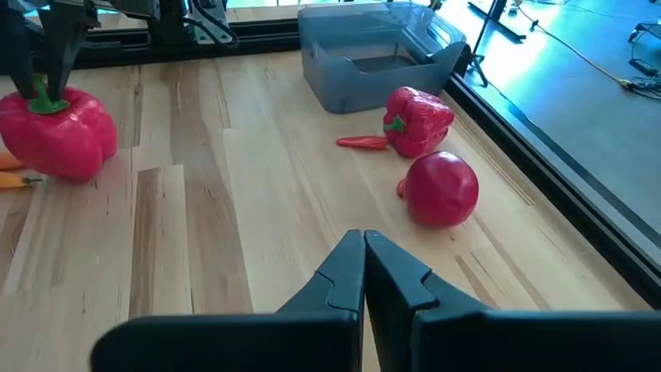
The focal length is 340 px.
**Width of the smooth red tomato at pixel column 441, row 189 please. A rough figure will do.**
6 cm wide.

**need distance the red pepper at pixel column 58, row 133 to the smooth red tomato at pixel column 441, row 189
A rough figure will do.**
Somewhere around 33 cm.

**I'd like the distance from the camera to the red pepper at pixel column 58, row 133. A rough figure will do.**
28 cm or so.

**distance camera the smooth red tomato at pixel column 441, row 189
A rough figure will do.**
The camera is 29 cm from the smooth red tomato at pixel column 441, row 189.

